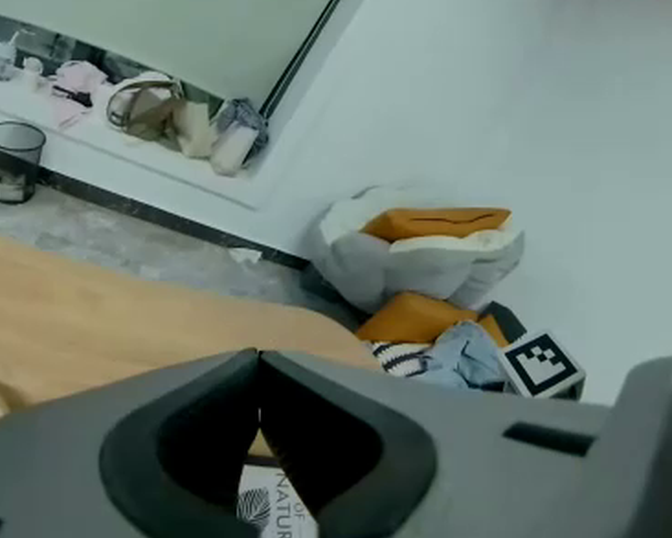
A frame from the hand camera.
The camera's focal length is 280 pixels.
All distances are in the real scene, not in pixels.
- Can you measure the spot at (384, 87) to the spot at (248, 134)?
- 614 mm.
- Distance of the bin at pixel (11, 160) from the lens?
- 499 mm.
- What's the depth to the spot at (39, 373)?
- 201 mm.
